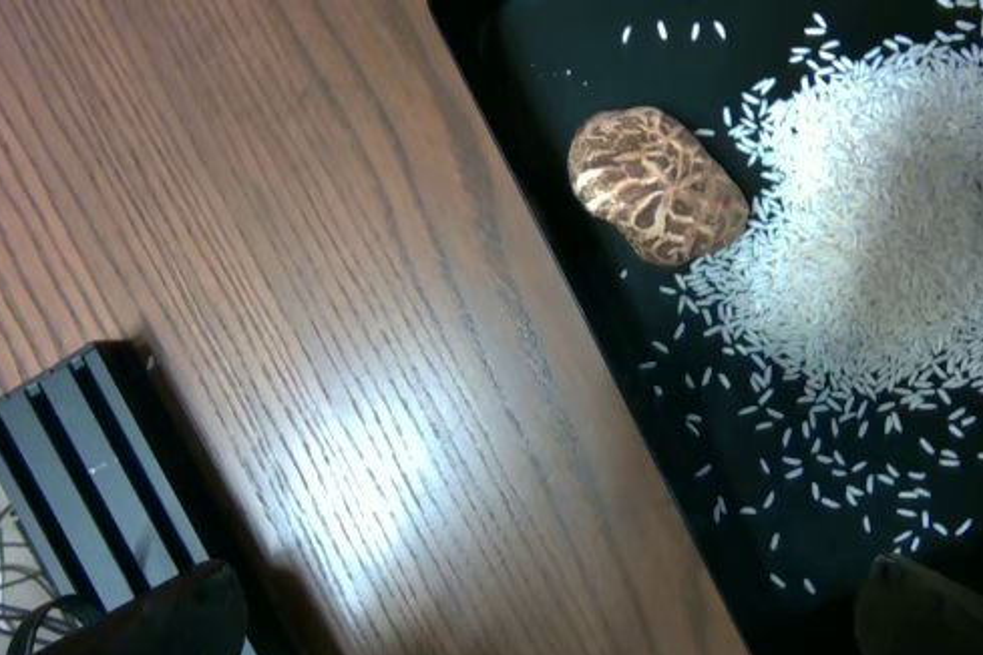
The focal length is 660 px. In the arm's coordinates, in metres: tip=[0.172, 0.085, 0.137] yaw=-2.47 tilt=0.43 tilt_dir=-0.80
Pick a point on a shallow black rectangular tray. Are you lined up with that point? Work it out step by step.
Shallow black rectangular tray: at (549, 67)
Where the gripper would land: (566, 438)
Offset right in the image ≈ -0.009 m
Offset up in the image ≈ 0.137 m
Image right, in the arm's axes = (cos(yaw), sin(yaw)) = (cos(-2.47), sin(-2.47)) = (-0.783, -0.622)
Image up, in the arm's axes = (-sin(yaw), cos(yaw)) = (0.622, -0.783)
Move = offset right · image right + offset up · image up = -0.009 · (-0.783, -0.622) + 0.137 · (0.622, -0.783) = (0.092, -0.102) m
Goal = tip + move = (0.172, 0.085) + (0.092, -0.102) = (0.264, -0.017) m
Length of the move = √(0.092² + (-0.102)²) = 0.137 m
Lined up (within 0.02 m)? 0.137 ≥ 0.02, so no
